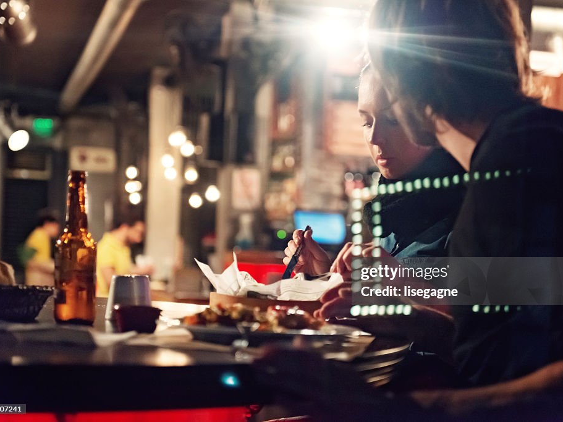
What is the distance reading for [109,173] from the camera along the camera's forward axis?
8665 mm

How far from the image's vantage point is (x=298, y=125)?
5666 millimetres

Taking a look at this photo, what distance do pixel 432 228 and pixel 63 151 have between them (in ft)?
30.0

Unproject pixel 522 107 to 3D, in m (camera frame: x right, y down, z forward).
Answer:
(0.43, -0.18, 1.11)

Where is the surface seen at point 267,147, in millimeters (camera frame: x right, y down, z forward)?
(-134, -628, 6186)

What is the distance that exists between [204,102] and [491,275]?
6108 millimetres

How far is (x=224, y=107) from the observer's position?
4.67 meters

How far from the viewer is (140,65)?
7.17m

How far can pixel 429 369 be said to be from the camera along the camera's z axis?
118cm

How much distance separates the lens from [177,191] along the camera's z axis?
7.44 meters

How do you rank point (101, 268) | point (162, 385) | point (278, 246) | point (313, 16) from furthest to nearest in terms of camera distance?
point (278, 246)
point (313, 16)
point (101, 268)
point (162, 385)

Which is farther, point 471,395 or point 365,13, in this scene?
point 365,13

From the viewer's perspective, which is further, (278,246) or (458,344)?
(278,246)

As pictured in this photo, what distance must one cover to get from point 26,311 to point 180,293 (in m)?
1.78

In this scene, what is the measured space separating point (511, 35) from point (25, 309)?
3.58ft

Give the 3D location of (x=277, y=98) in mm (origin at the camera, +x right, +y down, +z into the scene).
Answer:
(-37, -1115, 6220)

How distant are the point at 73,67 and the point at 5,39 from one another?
4462 mm

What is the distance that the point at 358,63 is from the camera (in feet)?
5.47

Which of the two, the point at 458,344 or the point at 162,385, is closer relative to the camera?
the point at 162,385

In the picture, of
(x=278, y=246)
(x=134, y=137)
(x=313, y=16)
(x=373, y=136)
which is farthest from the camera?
(x=134, y=137)

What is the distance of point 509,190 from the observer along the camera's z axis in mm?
1125

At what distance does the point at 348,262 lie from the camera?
1.34 m

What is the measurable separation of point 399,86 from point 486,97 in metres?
0.20
